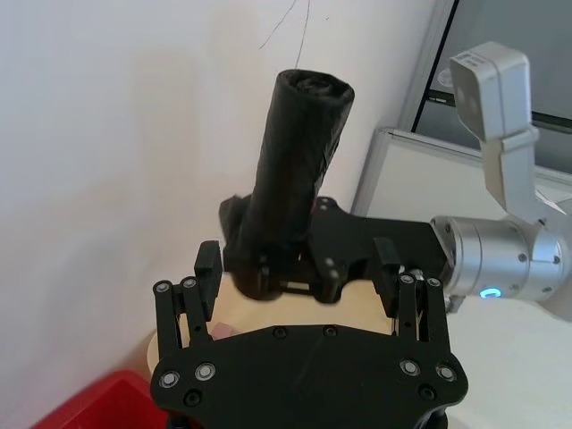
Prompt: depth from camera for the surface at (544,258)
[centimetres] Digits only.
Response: 22

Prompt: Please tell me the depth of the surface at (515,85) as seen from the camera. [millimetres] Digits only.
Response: 169

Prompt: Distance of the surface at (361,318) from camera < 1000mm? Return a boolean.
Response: True

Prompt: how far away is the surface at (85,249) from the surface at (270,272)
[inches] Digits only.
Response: 5

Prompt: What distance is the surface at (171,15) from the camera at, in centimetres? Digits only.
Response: 23

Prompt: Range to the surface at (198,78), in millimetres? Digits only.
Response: 274

